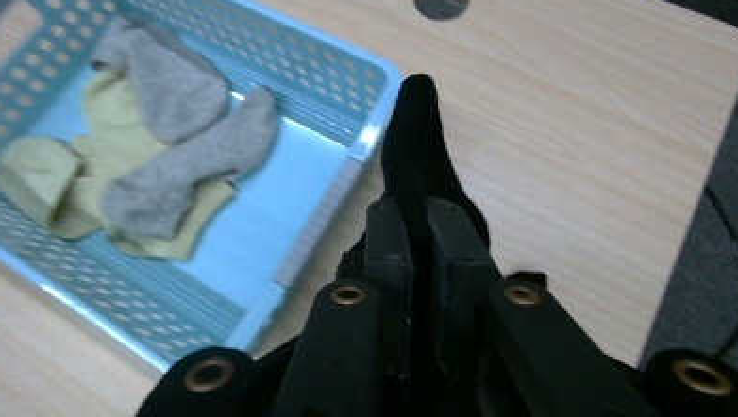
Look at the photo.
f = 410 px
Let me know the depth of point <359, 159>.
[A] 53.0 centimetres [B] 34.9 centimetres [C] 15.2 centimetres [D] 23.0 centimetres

[D] 23.0 centimetres

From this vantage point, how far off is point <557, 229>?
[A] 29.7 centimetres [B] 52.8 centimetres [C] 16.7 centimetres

[A] 29.7 centimetres

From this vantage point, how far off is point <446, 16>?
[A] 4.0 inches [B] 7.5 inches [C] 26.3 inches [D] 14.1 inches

[D] 14.1 inches

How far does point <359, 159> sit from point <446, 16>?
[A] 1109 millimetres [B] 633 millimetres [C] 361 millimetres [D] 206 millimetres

[D] 206 millimetres

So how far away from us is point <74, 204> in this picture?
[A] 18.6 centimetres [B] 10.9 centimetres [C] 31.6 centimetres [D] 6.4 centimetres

[C] 31.6 centimetres

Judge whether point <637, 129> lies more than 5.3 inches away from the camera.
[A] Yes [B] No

[A] Yes

